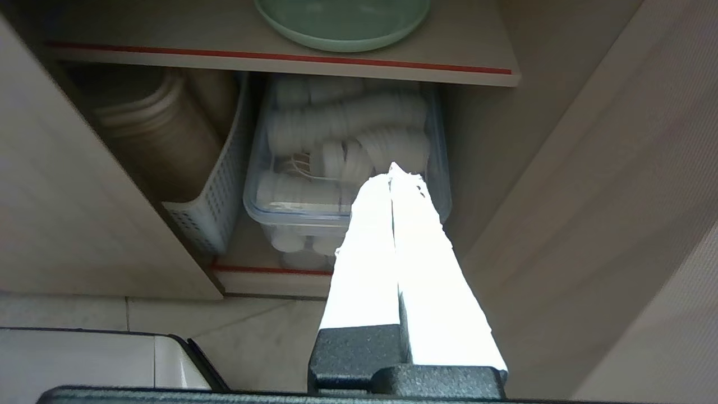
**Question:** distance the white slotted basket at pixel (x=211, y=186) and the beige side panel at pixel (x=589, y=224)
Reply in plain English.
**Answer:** The 3D distance between the white slotted basket at pixel (x=211, y=186) and the beige side panel at pixel (x=589, y=224) comes to 51.1 centimeters.

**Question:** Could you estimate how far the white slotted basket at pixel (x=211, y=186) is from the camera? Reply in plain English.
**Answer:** The distance from the camera to the white slotted basket at pixel (x=211, y=186) comes out to 57.0 centimeters.

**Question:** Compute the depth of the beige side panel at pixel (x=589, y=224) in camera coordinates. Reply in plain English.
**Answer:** From the lens, the beige side panel at pixel (x=589, y=224) is about 25.8 centimeters away.

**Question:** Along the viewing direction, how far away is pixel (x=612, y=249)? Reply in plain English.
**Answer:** Pixel (x=612, y=249) appears at a camera distance of 23.7 centimeters.

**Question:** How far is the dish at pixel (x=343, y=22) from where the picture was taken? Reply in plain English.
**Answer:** The estimated depth of the dish at pixel (x=343, y=22) from the camera is 40.4 centimeters.

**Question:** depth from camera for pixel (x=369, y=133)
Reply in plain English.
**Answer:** In this image, the depth of pixel (x=369, y=133) is roughly 59.2 centimeters.

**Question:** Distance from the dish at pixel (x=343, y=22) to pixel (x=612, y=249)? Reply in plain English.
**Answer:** Straight-line distance, pixel (x=612, y=249) to the dish at pixel (x=343, y=22): 34.3 centimeters.

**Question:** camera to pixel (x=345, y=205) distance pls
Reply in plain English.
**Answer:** The distance from the camera to pixel (x=345, y=205) is 51.3 centimeters.

